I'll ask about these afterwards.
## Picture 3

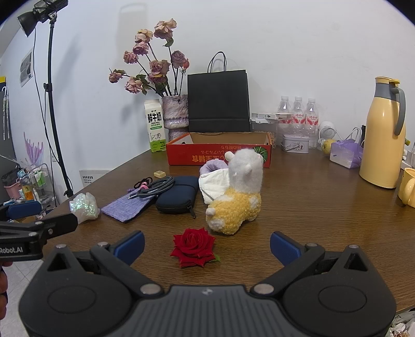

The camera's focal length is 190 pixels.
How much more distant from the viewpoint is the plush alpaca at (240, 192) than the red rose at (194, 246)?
0.057 meters
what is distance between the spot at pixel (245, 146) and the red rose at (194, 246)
0.375 meters
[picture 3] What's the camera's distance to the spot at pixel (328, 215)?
0.309 meters
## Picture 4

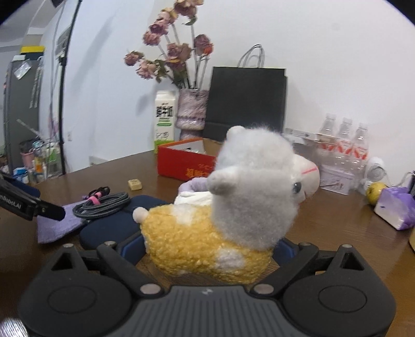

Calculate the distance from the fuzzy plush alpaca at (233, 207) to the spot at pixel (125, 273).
0.060 meters
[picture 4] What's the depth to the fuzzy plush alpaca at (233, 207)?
0.097 meters
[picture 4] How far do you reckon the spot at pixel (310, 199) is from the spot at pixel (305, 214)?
0.087 meters
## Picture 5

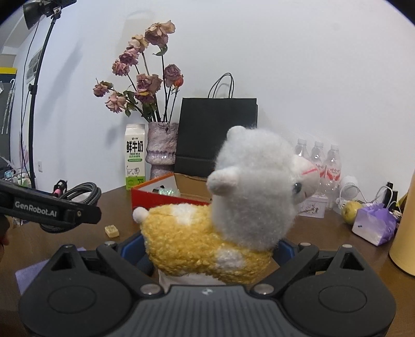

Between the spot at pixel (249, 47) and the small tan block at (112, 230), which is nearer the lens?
the small tan block at (112, 230)
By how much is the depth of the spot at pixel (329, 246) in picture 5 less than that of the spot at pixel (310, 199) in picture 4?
0.058 meters
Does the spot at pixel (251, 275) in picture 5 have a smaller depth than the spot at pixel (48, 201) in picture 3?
yes
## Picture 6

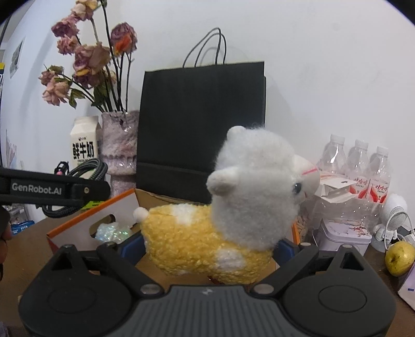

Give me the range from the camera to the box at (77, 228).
0.249 meters
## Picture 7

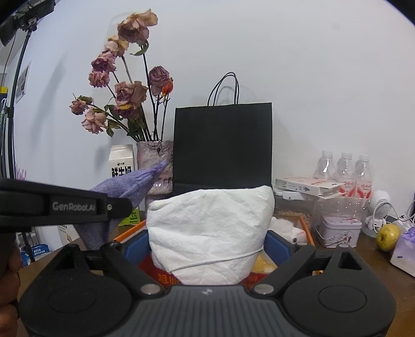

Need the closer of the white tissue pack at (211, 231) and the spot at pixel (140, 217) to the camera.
the white tissue pack at (211, 231)
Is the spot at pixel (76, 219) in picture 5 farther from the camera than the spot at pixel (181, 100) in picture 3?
no
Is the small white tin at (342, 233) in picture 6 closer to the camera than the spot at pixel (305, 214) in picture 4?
yes
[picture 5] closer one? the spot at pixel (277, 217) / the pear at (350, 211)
the spot at pixel (277, 217)
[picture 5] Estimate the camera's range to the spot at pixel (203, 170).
0.603 meters
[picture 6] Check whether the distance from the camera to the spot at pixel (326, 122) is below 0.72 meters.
yes
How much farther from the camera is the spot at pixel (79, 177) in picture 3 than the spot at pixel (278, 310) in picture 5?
1.222 meters
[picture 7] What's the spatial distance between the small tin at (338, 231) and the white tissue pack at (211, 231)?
0.386 meters
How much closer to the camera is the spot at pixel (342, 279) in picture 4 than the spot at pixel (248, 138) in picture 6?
0.040 meters
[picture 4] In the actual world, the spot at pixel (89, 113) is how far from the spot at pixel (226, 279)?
1.402 meters
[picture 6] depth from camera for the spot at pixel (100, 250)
0.077 meters
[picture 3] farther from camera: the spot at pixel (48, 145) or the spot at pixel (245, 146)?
the spot at pixel (48, 145)
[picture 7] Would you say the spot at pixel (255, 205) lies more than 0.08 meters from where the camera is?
yes
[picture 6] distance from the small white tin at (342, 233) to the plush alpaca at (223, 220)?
0.285 meters
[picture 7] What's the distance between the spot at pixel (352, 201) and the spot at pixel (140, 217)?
0.612 meters
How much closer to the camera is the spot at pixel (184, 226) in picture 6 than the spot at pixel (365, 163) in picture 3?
0.306 meters
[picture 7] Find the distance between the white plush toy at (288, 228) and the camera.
0.248 meters
